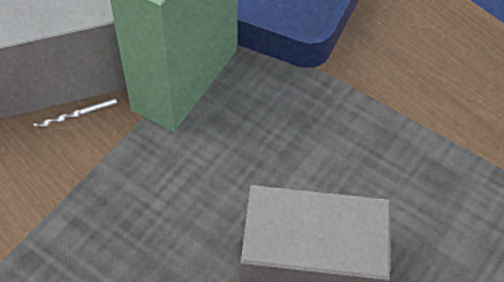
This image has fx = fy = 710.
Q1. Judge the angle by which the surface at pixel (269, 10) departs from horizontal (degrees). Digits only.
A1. 0

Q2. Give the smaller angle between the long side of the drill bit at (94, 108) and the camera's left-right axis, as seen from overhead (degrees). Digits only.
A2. 23

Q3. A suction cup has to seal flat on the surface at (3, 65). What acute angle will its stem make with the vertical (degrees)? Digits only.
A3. 90

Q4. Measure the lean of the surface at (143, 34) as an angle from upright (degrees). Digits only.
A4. 0

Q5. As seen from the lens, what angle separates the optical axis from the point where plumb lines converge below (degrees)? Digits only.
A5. 35

